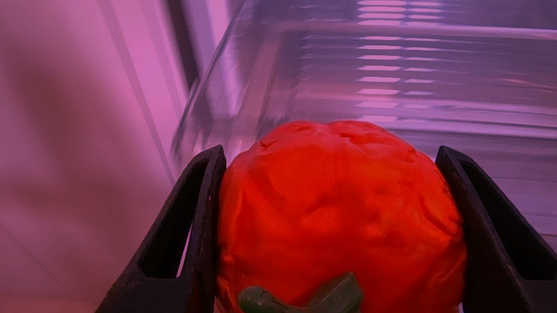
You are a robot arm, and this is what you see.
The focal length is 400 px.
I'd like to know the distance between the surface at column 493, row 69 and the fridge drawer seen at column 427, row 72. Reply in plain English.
Just about 8.1cm.
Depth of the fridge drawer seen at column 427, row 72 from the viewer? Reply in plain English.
The fridge drawer seen at column 427, row 72 sits about 48.5cm away.
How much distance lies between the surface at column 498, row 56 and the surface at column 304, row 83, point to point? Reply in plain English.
Best guess: 24.3cm.
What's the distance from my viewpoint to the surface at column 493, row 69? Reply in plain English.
Depth: 47.6cm.
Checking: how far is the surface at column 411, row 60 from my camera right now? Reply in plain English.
Roughly 48.7cm from the viewpoint.
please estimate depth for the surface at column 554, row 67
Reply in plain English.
Looks like 46.7cm.
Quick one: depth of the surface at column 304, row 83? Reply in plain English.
Around 50.9cm.
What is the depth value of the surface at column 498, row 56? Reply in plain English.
Approximately 47.9cm.
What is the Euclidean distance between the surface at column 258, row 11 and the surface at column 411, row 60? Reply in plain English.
Somewhere around 19.6cm.
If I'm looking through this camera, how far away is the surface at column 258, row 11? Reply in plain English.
About 44.9cm.
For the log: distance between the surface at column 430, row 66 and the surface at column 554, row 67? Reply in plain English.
About 15.1cm, straight-line.
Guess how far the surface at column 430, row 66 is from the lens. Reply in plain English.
Depth: 48.3cm.
